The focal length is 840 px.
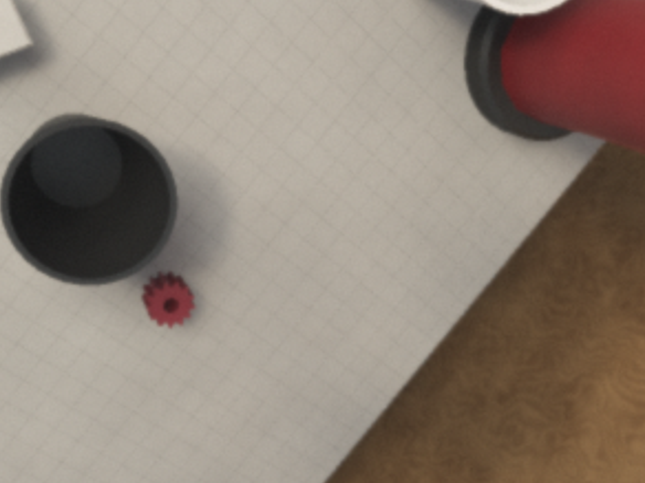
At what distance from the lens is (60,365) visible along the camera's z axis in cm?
43.6

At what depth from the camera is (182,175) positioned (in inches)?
16.91

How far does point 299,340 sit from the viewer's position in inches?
18.83

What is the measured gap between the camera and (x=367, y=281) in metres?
0.48

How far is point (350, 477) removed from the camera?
948 millimetres

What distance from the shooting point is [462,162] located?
481 millimetres

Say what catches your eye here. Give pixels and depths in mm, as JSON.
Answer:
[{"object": "cup", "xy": [87, 199], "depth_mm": 413}, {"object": "gear", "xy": [168, 305], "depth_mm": 438}]
